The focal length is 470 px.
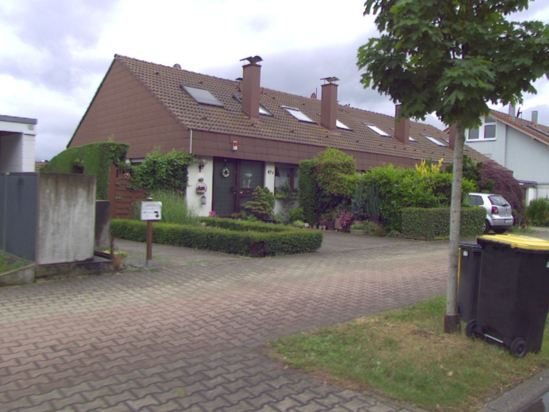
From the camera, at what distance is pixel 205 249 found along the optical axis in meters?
10.0

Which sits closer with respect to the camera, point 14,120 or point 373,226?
point 14,120

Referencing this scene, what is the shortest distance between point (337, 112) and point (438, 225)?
9341 mm

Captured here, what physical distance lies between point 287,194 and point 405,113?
476 inches

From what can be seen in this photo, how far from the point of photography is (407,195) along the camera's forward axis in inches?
564

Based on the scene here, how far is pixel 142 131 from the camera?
55.7 feet

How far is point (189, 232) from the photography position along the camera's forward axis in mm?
10645

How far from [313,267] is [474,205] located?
888 centimetres

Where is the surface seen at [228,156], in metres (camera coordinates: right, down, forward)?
(-1.57, -1.62, 16.00)

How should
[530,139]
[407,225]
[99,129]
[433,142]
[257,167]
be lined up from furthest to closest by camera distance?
[530,139] → [433,142] → [99,129] → [257,167] → [407,225]

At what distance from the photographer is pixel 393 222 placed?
48.9 ft

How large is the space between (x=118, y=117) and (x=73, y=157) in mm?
5297

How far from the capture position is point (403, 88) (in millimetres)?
5261

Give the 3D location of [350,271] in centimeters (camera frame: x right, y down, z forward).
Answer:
(127, 106, 801)

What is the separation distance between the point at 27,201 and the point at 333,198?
445 inches

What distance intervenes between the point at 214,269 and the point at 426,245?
6519 mm

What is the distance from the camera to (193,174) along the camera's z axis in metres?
15.0

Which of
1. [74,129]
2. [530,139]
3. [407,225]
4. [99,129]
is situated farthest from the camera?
[530,139]

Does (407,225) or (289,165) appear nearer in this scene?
(407,225)

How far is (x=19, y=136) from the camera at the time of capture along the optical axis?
30.3ft

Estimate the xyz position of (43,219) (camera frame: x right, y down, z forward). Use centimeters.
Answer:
(-317, 18, 638)

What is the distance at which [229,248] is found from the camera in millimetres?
9827

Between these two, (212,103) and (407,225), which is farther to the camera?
(212,103)
